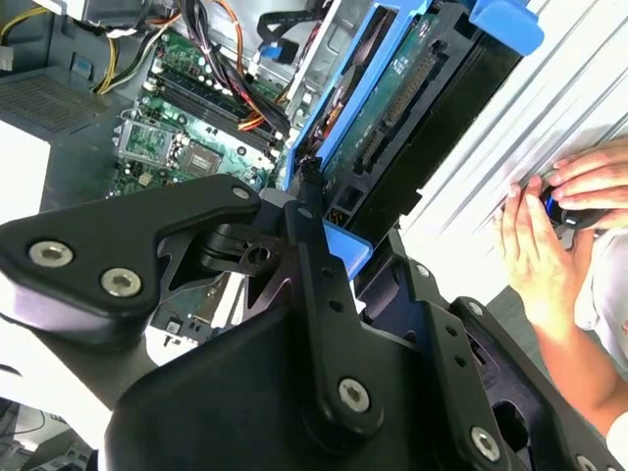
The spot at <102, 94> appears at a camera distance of 16.7 inches.
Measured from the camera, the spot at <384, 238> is 5.3 inches away.
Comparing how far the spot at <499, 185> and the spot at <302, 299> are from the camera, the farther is the spot at <499, 185>.
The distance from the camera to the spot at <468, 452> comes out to 2.5 inches.
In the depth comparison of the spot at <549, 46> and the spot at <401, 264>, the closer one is the spot at <401, 264>.
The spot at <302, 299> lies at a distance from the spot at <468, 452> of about 1.6 inches.
